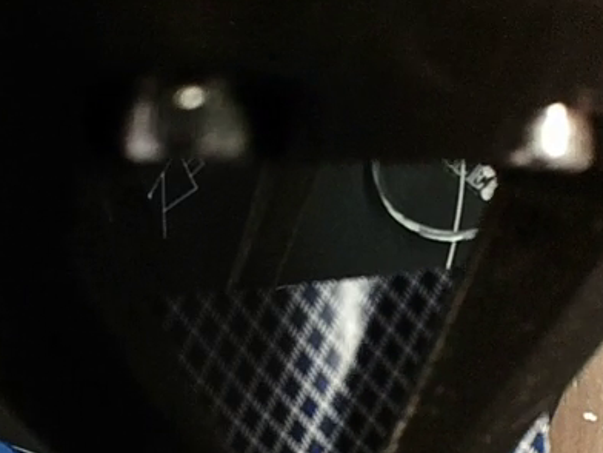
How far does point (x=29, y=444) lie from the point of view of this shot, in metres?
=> That's 0.203m.
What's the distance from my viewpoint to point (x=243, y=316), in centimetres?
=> Approximately 6.2cm.
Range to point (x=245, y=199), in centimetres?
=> It's 21.0cm away.
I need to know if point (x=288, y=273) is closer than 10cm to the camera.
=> no
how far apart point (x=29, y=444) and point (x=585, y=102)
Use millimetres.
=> Approximately 250mm.
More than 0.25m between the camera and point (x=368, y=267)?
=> no
